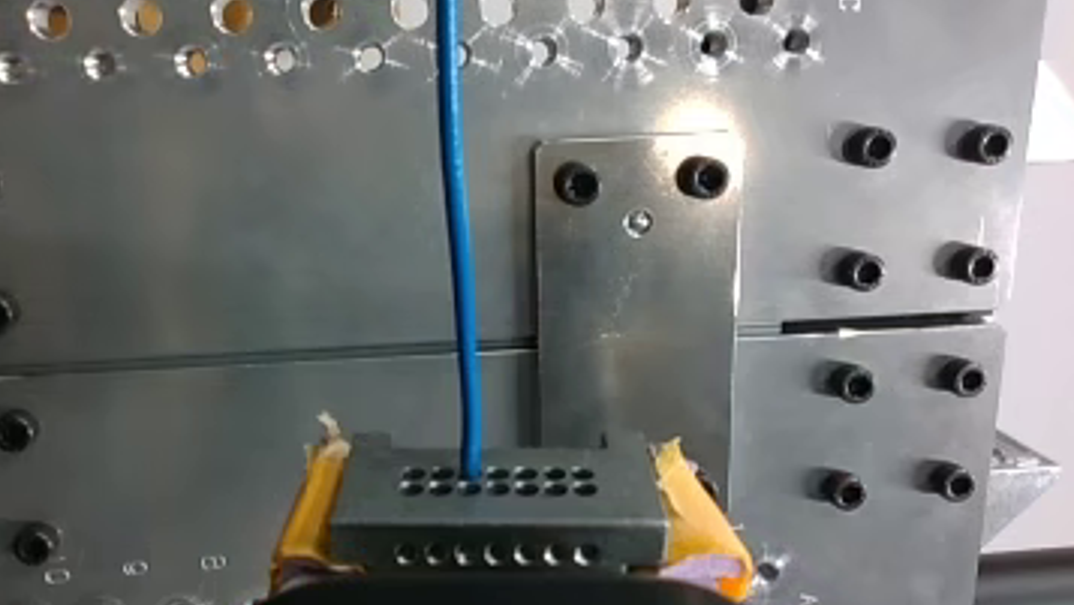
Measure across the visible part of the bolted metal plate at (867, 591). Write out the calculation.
Real size ~ 7.1 cm
Edges: (734, 495), (983, 508)
Size in pixels = sqrt((983 - 734)**2 + (508 - 495)**2) = 249 px
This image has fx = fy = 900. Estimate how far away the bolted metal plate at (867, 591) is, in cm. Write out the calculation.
Distance from the camera = focal length * real size / size in pixels = 900 * 7.1 / 249 = 25.7 cm
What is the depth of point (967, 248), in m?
0.231
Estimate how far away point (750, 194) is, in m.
0.223
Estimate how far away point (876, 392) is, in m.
0.240
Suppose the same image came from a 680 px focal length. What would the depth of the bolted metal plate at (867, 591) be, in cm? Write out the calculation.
Distance from the camera = focal length * real size / size in pixels = 680 * 7.1 / 249 = 19.4 cm
